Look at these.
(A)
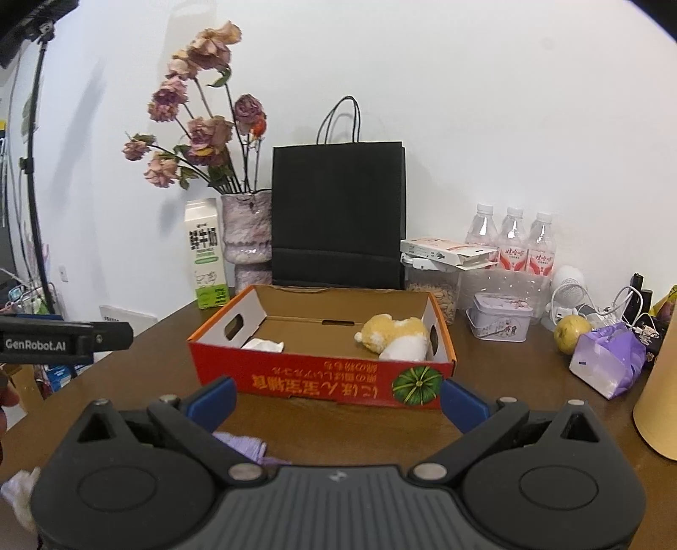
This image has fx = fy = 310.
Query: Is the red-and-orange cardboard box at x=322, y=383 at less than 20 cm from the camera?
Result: No.
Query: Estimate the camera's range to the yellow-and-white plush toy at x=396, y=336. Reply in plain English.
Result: It's about 43 cm away.
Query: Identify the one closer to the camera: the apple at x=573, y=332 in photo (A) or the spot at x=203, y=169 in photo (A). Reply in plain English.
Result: The apple at x=573, y=332 in photo (A) is closest.
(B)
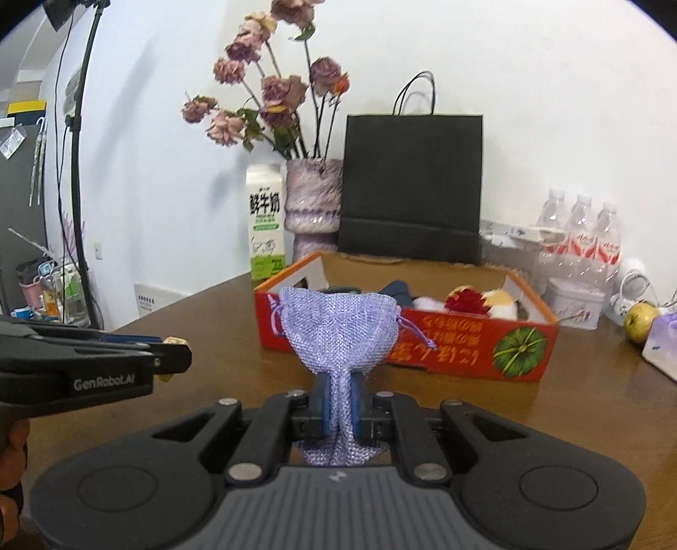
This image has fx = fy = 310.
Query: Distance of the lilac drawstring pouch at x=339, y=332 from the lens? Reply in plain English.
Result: The camera is 17 cm from the lilac drawstring pouch at x=339, y=332.
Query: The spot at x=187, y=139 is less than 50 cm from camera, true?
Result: No.
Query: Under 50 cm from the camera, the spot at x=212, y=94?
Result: No.
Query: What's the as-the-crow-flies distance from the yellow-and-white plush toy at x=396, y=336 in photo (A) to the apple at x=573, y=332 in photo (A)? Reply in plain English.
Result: Around 31 cm, point to point.
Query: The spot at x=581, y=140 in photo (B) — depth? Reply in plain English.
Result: It's 41 cm away.
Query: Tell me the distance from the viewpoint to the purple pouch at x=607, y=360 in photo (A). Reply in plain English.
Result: Estimated at 33 cm.
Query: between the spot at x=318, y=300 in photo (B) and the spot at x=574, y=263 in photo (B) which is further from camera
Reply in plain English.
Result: The farther one is the spot at x=574, y=263 in photo (B).
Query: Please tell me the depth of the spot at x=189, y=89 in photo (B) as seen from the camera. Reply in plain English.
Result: I'd estimate 73 cm.
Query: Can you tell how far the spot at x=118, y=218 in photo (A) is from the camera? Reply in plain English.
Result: Maybe 87 cm.
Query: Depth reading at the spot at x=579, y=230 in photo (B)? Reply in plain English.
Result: The spot at x=579, y=230 in photo (B) sits about 45 cm away.
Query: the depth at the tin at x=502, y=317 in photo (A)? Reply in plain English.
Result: Looks like 49 cm.
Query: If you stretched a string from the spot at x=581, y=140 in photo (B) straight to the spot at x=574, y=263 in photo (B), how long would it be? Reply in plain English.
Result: Just about 25 cm.
